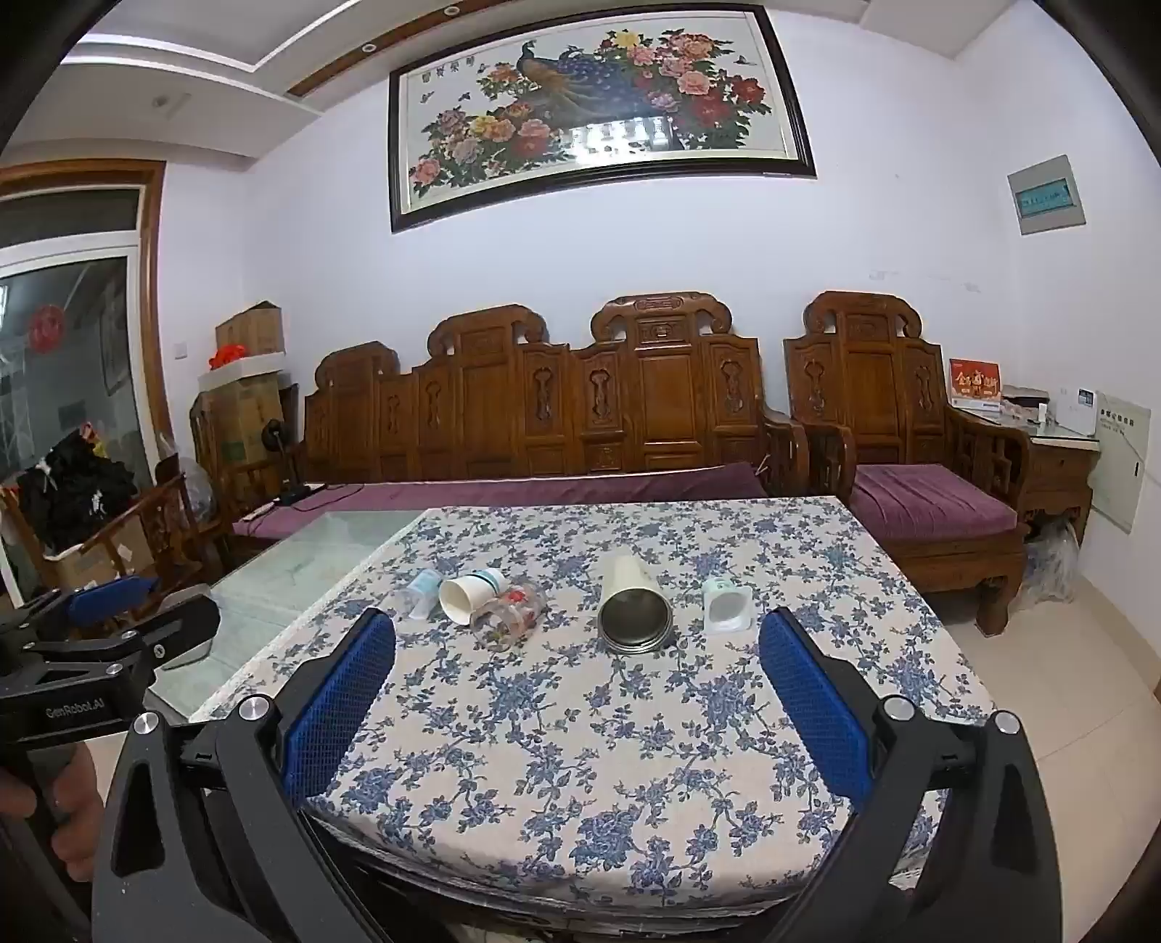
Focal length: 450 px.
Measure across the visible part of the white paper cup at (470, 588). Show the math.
Real span ≈ 10.0 cm
Opposite edges: (445, 613), (493, 568)
Span in pixels = √((493 − 445)² + (613 − 568)²) = 66 px
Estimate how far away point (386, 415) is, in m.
1.871
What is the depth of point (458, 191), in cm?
157.0
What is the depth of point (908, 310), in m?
1.298
